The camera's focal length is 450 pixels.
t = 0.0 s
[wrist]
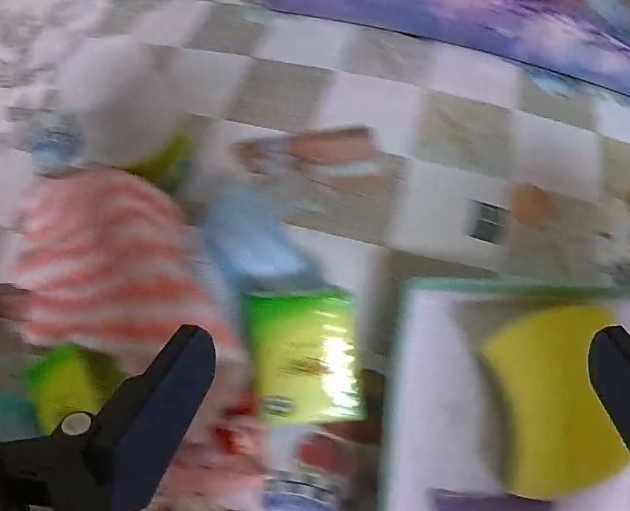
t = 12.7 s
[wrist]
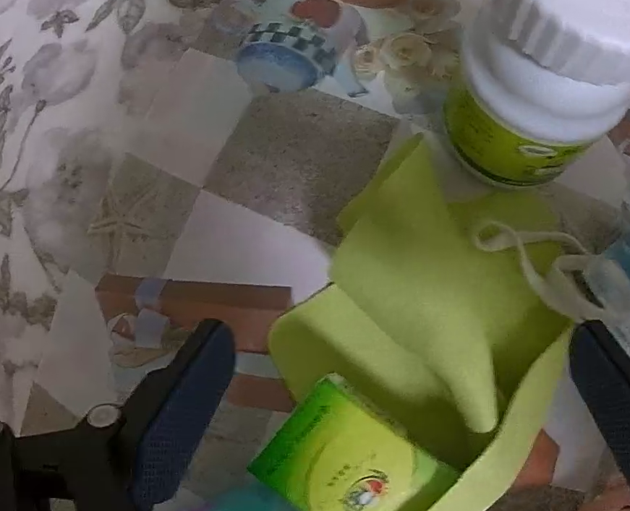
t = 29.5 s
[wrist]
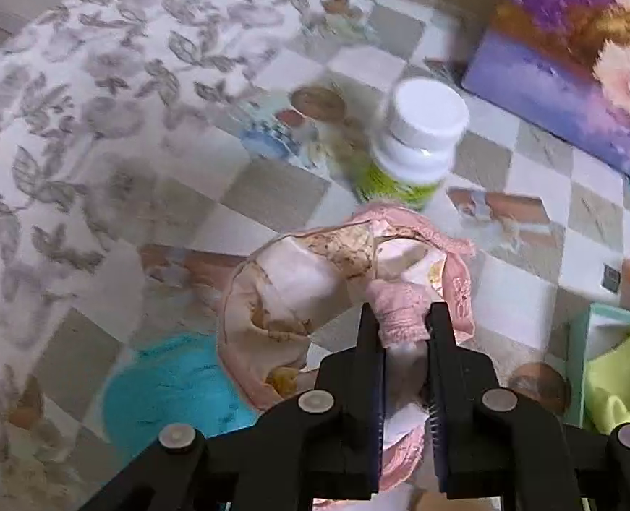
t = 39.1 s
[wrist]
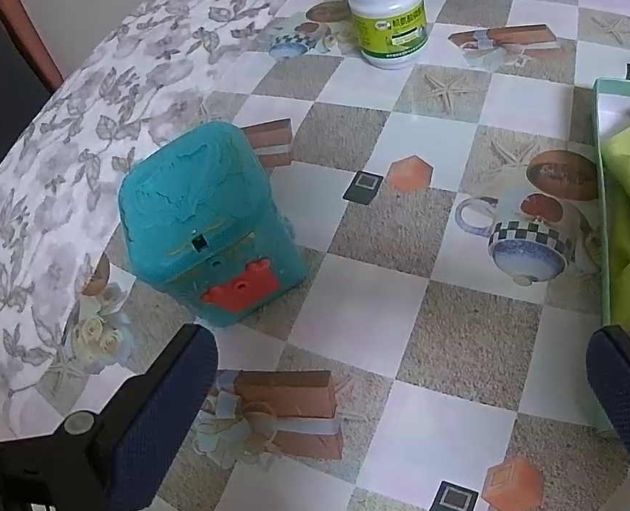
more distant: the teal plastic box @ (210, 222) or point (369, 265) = Point (369, 265)
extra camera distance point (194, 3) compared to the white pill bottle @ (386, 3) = 237 mm
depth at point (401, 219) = 271 mm
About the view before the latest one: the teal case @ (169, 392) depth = 175 mm
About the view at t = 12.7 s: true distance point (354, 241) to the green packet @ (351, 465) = 75 mm
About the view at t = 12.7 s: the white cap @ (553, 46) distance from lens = 81 mm
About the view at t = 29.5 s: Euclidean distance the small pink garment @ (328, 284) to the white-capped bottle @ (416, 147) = 166 mm
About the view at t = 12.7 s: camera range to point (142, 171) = 194 mm
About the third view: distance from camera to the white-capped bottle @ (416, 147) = 254 mm
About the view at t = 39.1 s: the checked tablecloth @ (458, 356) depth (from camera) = 221 mm
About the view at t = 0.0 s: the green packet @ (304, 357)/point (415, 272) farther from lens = Point (415, 272)
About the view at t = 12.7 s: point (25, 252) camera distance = 197 mm
